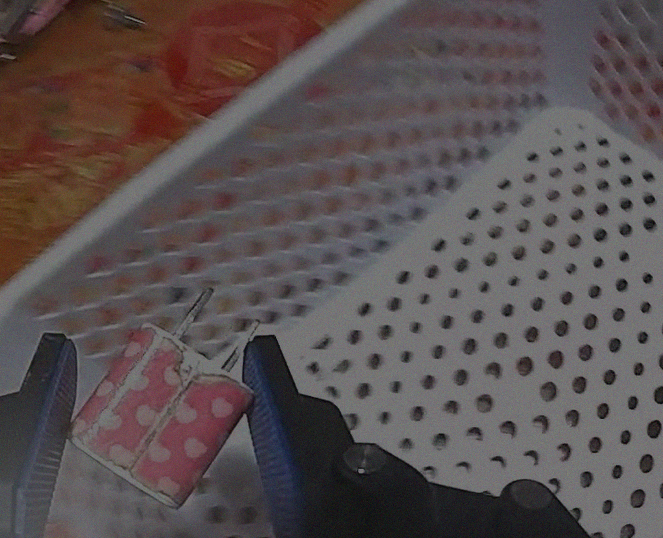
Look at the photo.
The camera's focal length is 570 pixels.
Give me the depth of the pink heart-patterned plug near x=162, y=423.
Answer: approximately 4.2 in
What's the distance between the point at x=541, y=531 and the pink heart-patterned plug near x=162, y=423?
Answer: approximately 2.9 in
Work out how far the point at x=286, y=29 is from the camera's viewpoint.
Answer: approximately 19.1 in
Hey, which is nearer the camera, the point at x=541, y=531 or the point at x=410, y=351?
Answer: the point at x=541, y=531
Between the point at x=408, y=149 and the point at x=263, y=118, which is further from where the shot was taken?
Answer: the point at x=408, y=149
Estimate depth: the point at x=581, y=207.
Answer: approximately 12.0 in
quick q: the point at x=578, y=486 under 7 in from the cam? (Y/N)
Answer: N
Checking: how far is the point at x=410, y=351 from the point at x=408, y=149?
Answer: approximately 4.0 in
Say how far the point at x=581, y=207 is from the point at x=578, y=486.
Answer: approximately 5.9 in
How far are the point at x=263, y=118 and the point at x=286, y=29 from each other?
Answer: approximately 12.0 in
